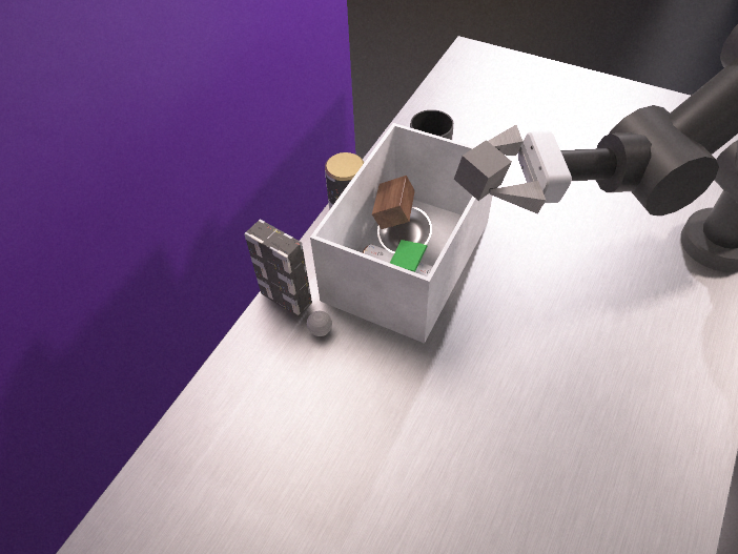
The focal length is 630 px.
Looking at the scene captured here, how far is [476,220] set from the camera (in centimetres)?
109.6

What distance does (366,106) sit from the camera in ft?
8.346

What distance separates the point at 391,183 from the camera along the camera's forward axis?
112.2 cm

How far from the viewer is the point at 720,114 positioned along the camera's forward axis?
2.621ft

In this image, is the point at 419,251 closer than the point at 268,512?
No

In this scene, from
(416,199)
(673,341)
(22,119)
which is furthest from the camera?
(416,199)

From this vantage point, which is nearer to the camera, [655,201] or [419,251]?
[655,201]

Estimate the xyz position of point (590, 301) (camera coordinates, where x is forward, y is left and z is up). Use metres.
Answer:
(1.095, -0.382, -0.042)

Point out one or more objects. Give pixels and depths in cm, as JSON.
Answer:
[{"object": "block", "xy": [393, 202], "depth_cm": 107.6}, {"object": "ball", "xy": [319, 323], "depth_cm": 103.5}, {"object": "box", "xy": [279, 267], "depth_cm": 100.3}]

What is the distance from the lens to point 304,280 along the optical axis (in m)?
1.045

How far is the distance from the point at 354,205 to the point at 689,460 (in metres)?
0.647

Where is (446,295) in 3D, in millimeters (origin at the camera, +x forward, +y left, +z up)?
(1083, -132, -32)

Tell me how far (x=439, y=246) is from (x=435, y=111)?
27.5cm

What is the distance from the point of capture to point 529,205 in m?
0.780

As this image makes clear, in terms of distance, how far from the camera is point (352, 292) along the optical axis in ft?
3.410

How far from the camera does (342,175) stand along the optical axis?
45.13 inches

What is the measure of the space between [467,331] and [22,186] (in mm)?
752

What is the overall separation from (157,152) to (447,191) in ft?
1.877
